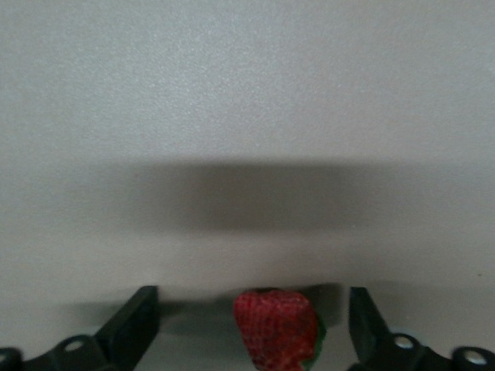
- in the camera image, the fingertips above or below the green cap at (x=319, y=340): Above.
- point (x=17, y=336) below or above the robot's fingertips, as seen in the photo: Below.
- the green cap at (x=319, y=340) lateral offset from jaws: 1.1 in right.
